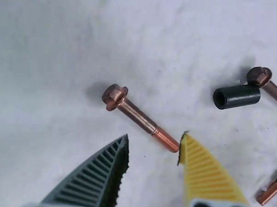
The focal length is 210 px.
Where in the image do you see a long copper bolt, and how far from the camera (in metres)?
(134,113), 0.154 metres

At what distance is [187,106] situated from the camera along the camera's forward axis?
178 millimetres

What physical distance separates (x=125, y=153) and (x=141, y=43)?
0.09 meters

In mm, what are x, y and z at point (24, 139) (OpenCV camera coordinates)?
(-80, 25, 147)

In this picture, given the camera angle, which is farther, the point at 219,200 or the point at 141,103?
the point at 141,103

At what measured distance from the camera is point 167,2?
16.2cm

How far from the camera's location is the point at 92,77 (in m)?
0.15

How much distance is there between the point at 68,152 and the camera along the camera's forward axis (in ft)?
0.51

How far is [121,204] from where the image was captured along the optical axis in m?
0.17

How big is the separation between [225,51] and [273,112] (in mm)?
82

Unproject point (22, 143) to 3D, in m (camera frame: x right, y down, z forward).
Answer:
(-0.081, 0.028, 0.147)

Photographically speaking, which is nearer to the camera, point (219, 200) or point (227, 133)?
point (219, 200)

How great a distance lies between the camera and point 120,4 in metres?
0.15

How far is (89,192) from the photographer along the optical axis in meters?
0.09

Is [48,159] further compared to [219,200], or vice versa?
[48,159]

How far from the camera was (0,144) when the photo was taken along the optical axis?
143mm

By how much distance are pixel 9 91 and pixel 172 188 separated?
0.15 meters

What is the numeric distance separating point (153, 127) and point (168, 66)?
51 mm
